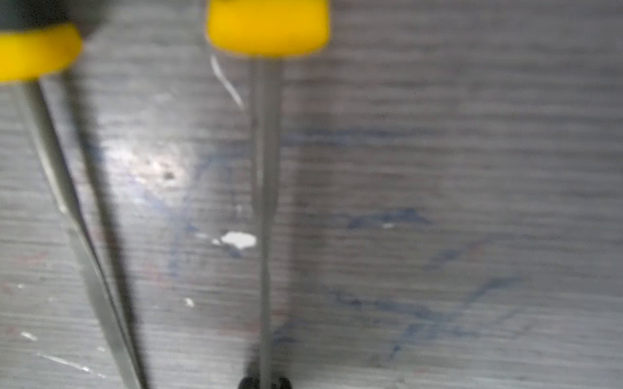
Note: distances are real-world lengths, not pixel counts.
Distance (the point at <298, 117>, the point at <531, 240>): 49 millimeters
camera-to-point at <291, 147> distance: 55 millimeters
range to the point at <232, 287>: 73 millimeters
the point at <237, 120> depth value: 52 millimeters
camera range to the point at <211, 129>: 53 millimeters
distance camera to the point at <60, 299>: 74 millimeters
